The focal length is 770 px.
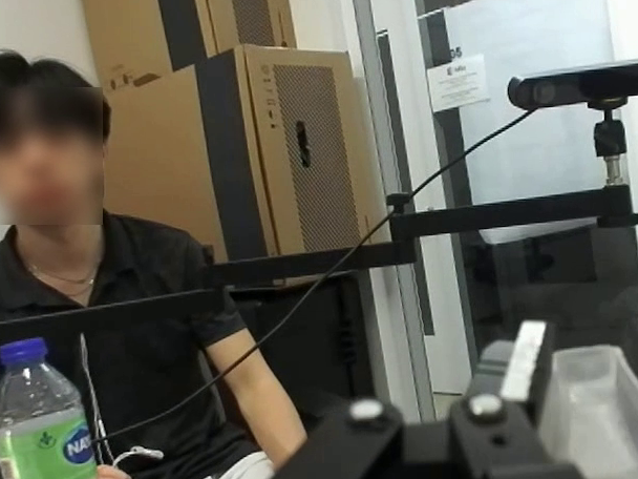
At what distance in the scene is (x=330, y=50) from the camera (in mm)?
3240

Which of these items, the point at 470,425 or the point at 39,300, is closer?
the point at 470,425

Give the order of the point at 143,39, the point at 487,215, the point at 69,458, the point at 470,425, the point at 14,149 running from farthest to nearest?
the point at 143,39
the point at 14,149
the point at 487,215
the point at 69,458
the point at 470,425

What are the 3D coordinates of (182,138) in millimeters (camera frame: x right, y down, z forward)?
(-483, -363, 2942)

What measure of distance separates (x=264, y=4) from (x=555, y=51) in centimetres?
123.3

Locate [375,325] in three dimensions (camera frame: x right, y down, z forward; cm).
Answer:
(20.3, 30.8, 276.1)

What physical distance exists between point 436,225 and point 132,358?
42.67 inches

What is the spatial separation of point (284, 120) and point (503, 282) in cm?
156.8

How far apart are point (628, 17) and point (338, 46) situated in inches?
46.14

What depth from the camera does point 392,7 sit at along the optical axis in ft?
12.420

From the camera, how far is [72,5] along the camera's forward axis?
338.4cm

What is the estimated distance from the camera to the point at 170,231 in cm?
194.4

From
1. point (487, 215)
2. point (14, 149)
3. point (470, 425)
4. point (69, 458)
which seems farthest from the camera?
point (14, 149)

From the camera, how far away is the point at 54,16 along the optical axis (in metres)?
3.328

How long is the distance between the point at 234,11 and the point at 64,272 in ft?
5.113

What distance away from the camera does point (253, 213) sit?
107.48 inches

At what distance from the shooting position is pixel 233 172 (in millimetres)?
2786

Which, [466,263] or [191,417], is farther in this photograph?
[466,263]

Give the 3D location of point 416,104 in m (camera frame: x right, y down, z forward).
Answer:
(0.477, -0.655, 3.765)

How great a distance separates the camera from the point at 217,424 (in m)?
1.908

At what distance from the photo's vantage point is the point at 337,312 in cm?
279.6

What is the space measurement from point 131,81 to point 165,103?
1.286ft

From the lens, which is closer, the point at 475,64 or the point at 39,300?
the point at 39,300
